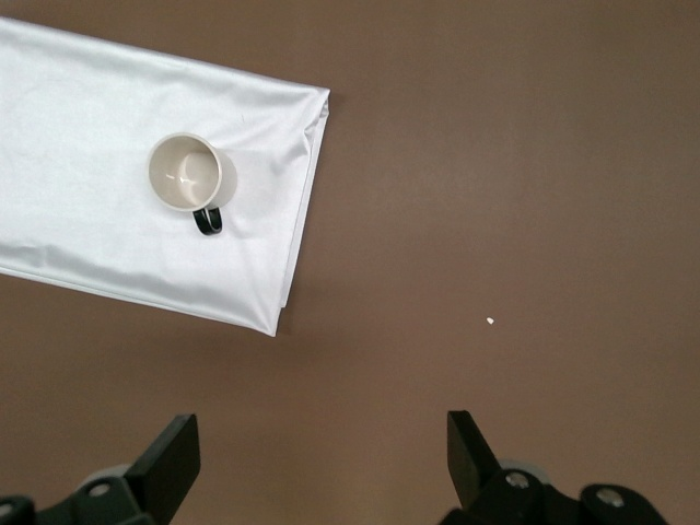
**Question:** Give the depth of the mug relative to the camera. Use cm. Format: JSON
**Answer:** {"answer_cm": 59.7}

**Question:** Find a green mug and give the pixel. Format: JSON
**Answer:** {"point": null}

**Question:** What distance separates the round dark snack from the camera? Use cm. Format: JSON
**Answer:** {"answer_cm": null}

